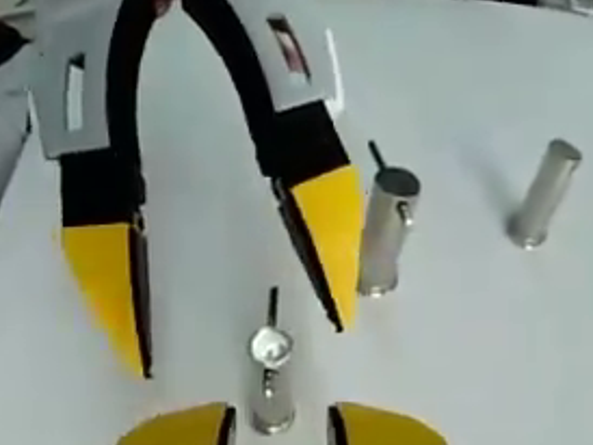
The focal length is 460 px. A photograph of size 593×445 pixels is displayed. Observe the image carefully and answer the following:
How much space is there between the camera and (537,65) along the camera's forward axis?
1.399 feet

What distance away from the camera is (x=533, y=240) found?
0.797ft

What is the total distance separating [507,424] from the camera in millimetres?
173

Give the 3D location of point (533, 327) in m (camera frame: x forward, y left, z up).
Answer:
(0.208, -0.121, -0.054)

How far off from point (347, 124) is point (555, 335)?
199 millimetres

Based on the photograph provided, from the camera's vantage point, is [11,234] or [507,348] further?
[11,234]

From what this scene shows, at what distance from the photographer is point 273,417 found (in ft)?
0.550

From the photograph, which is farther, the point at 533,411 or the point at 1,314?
the point at 1,314

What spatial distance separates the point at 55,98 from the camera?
120mm

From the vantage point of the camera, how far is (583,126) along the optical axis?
34.8 cm

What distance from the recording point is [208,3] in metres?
0.137

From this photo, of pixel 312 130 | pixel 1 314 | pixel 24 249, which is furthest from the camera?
pixel 24 249

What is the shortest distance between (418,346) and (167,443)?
0.461 feet

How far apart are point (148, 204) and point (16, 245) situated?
0.084 metres

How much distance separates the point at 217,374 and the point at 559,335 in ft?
0.558

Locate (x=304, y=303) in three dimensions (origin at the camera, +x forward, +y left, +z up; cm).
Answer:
(21.6, -0.4, -3.9)

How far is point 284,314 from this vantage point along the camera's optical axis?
21.1 cm

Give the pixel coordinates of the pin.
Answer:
(273, 379)
